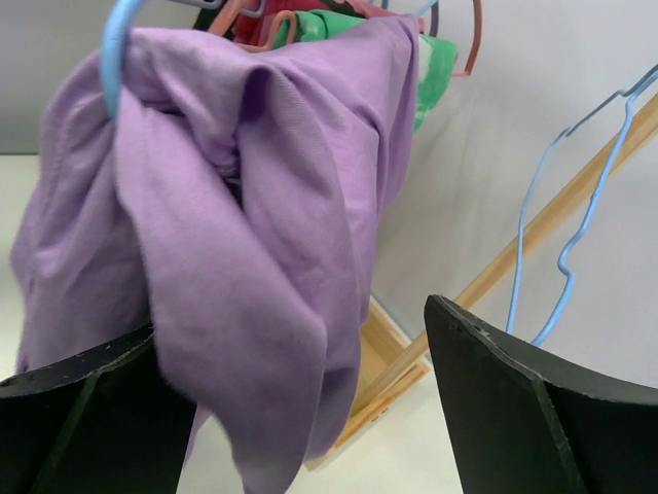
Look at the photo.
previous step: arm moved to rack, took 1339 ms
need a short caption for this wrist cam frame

A purple cloth hangs in front of other garments and hangers, seen from between two black gripper fingers.

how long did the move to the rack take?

1339 ms

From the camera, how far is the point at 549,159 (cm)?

55.4 centimetres

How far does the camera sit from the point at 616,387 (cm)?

7.1 centimetres

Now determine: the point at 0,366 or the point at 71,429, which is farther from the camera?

the point at 0,366

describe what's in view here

Purple, red and green fabric items hang at the upper left, with an empty blue hanger on a wooden rod to the right, a light wood box-like piece behind, and black gripper fingers at the bottom.

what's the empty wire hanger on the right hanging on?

It's hanging on a wooden rod.

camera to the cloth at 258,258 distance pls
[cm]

8.0 centimetres

